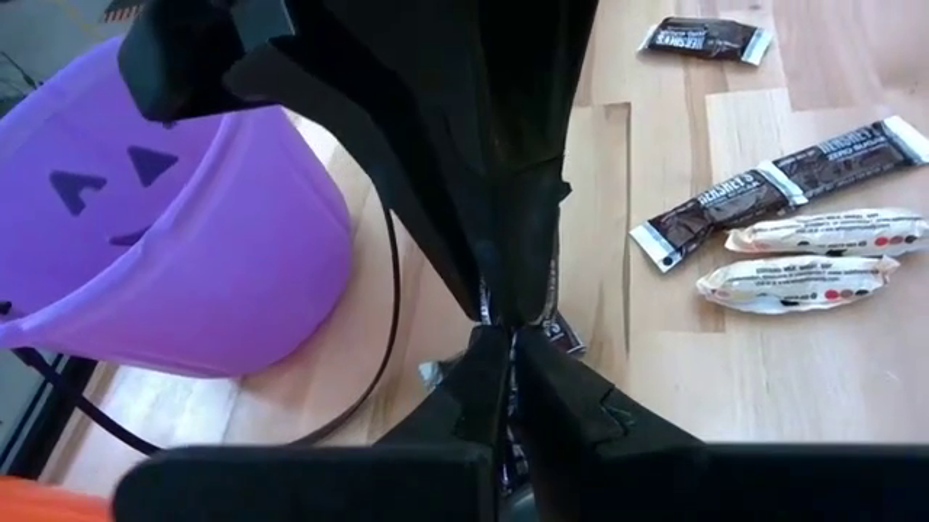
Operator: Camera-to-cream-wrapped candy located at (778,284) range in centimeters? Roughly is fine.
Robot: 21 cm.
